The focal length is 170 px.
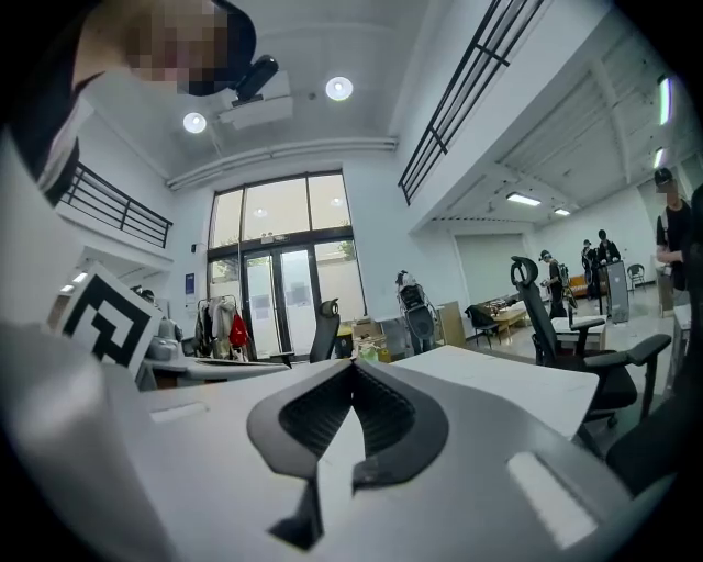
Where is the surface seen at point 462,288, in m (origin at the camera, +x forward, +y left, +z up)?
(3.206, -2.352, -0.211)

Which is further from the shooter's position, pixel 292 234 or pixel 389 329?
pixel 292 234

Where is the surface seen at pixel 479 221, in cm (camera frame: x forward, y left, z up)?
(353.9, -321.8, 147.1)

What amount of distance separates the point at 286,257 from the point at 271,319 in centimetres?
134.6

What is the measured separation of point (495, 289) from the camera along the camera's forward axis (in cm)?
330.4

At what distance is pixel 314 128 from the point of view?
304.8 cm

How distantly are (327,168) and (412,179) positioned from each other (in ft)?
6.967

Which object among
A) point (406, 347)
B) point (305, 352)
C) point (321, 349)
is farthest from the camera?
point (305, 352)

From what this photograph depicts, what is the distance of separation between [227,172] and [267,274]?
2.905 meters

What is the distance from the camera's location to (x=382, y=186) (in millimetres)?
3525

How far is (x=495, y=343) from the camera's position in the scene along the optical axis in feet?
7.961

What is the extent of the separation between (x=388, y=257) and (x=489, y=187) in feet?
7.453

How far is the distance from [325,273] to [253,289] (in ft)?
5.267

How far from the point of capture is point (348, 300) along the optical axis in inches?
131.80

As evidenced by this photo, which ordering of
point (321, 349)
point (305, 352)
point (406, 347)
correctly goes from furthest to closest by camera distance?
point (305, 352) > point (406, 347) > point (321, 349)

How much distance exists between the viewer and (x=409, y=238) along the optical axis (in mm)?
3349

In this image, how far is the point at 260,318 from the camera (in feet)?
10.263

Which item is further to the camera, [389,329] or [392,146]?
[392,146]

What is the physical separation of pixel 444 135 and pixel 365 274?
9.043 feet

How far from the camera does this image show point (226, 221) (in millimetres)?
3411

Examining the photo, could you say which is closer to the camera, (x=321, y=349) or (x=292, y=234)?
(x=321, y=349)

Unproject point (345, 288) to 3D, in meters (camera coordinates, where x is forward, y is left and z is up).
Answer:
(3.390, 0.175, -0.200)

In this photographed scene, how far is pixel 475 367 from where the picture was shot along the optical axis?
473 millimetres
